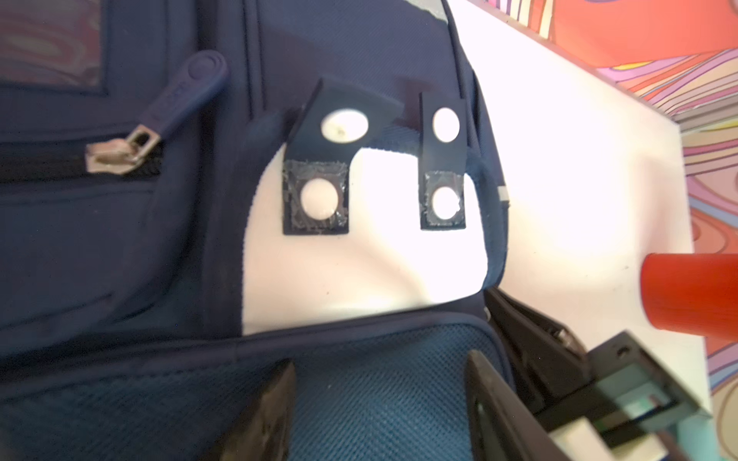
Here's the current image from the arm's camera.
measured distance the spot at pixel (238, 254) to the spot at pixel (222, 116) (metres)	0.045
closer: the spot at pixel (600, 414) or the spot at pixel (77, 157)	spot at pixel (77, 157)
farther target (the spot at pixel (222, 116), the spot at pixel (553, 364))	spot at pixel (553, 364)
